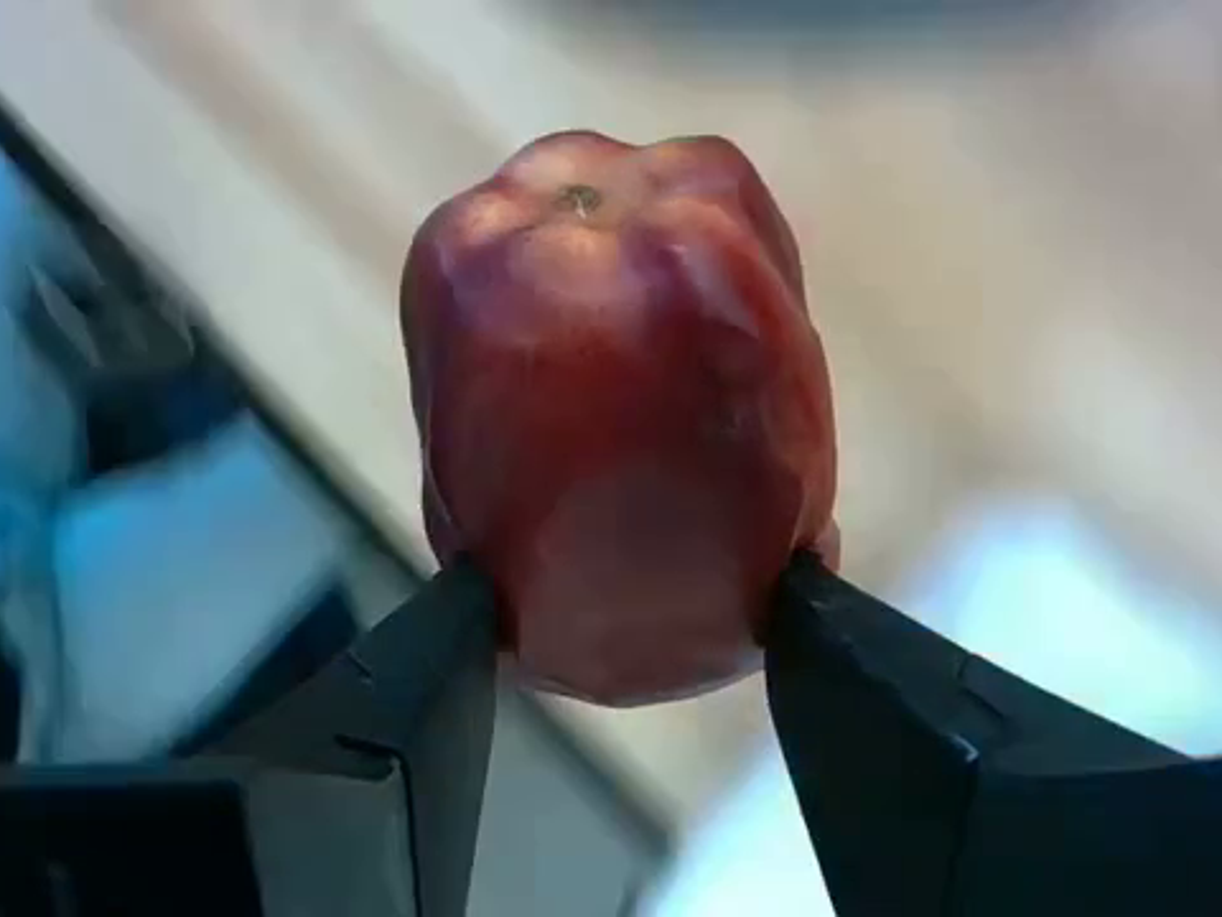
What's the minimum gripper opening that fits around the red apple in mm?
My estimate is 49 millimeters.
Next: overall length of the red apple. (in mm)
around 73 millimeters
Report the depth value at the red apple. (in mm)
I'd say 88 millimeters.
